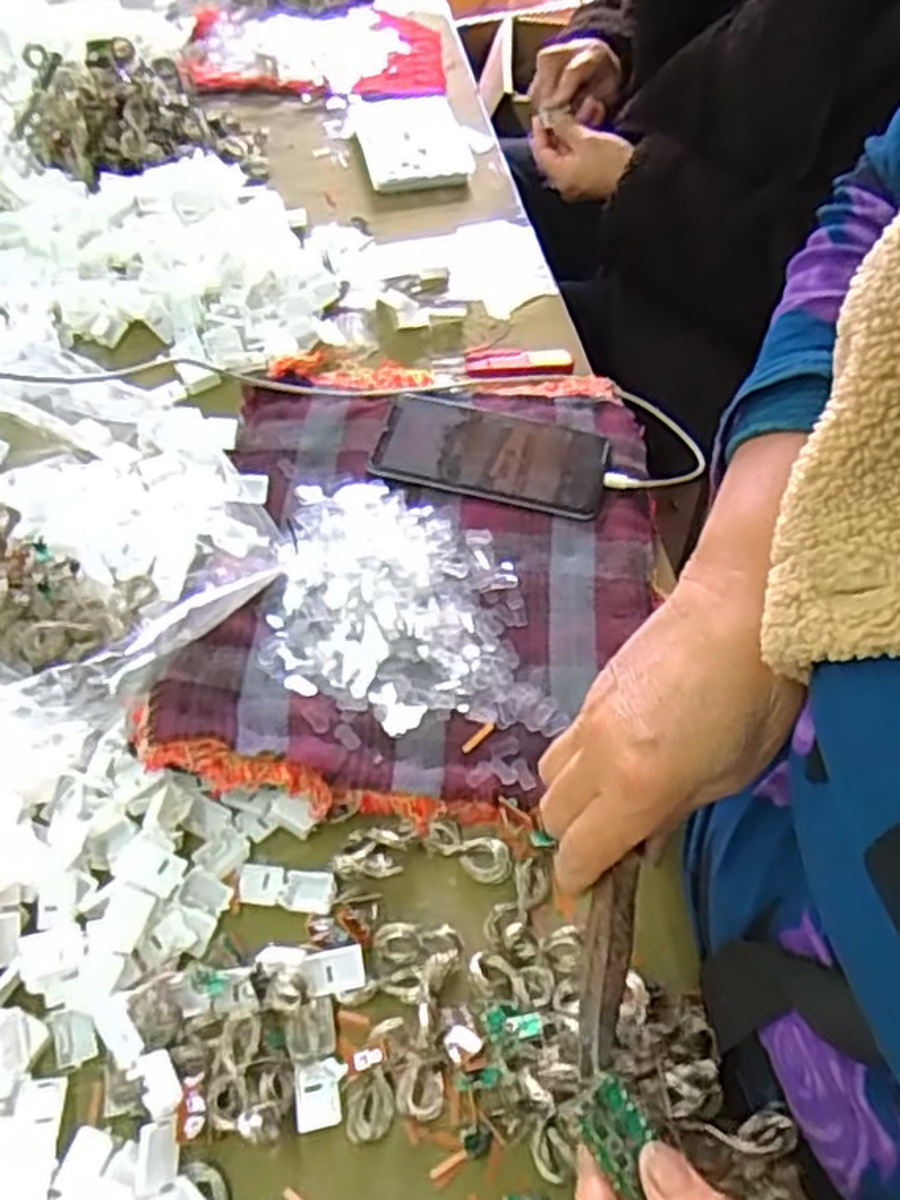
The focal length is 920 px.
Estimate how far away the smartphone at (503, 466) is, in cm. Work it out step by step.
Edges: (383, 431), (606, 476)
Real size parallel to the image plane: about 15.9 cm
Size in the image = sqrt((606 - 383)^2 + (476 - 431)^2) = 227 px
Depth = focal length * real size / size in the image = 920 * 15.9 / 227 = 64.4 cm
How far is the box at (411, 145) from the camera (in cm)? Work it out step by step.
Edges: (356, 145), (470, 145)
Real size parallel to the image plane: about 11.1 cm
Size in the image = 470 - 356 = 114 px
Depth = focal length * real size / size in the image = 920 * 11.1 / 114 = 89.6 cm
